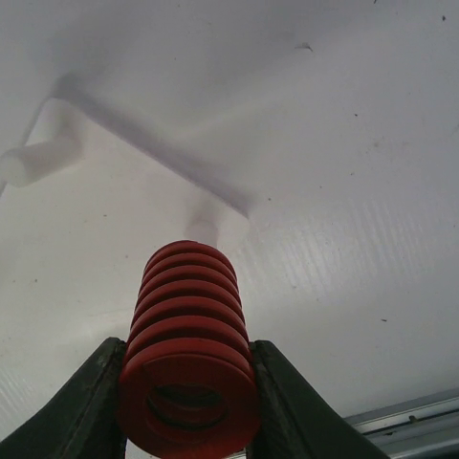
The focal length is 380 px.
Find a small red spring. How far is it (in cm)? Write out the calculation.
Location: (187, 391)
Edge pixels: (126, 349), (249, 349)
Span in the image = 249 - 126 = 123 px
Real span ≈ 2.6 cm
Depth = focal length * real span / span in the image = 380 * 2.6 / 123 = 8.0 cm
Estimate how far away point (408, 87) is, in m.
0.182
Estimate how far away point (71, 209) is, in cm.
19.7
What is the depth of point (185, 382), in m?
0.071
